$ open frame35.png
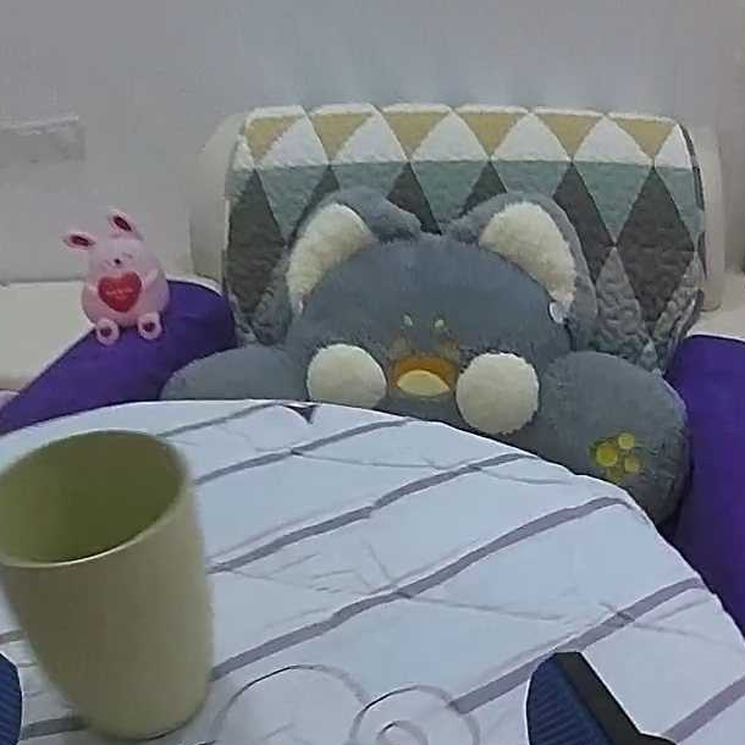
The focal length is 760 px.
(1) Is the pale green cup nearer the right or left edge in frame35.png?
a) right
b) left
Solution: b
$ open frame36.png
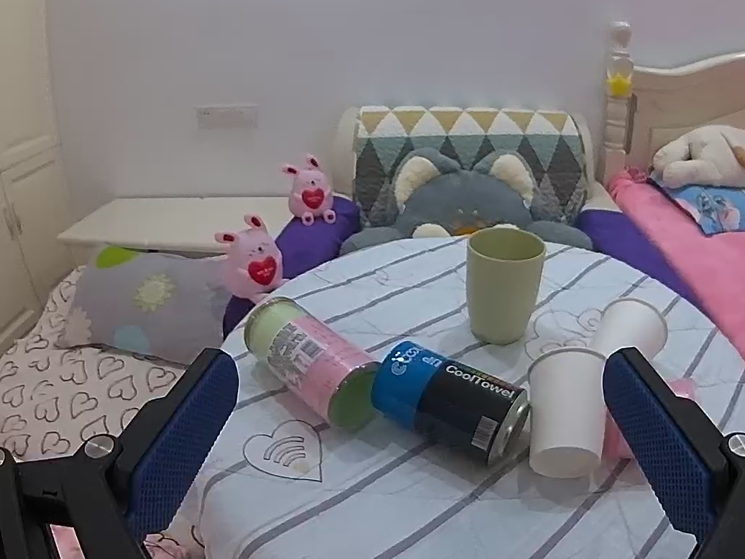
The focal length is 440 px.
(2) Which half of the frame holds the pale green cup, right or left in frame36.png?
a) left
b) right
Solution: b
